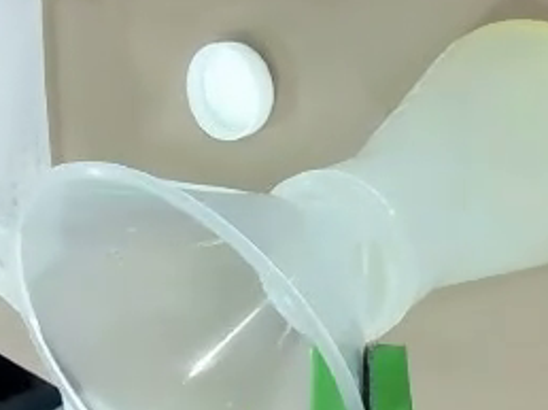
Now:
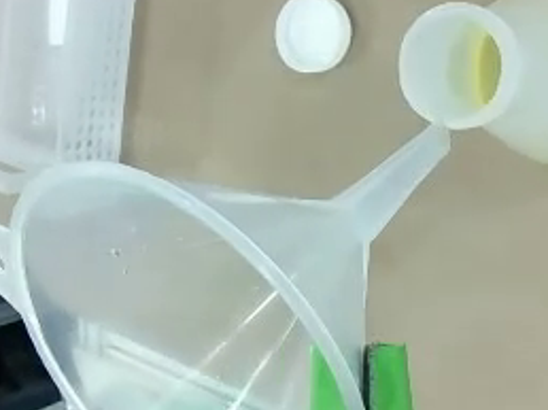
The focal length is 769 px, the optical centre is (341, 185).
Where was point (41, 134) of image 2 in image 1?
out of view
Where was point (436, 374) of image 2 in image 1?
out of view
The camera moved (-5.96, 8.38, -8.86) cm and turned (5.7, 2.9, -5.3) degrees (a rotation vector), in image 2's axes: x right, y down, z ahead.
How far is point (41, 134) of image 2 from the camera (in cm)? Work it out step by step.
Same point in image 1: out of view, so can't triangulate
Estimated depth ≈ 67.4 cm
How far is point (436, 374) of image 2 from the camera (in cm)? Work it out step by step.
Same point in image 1: out of view, so can't triangulate
Estimated depth ≈ 49.6 cm
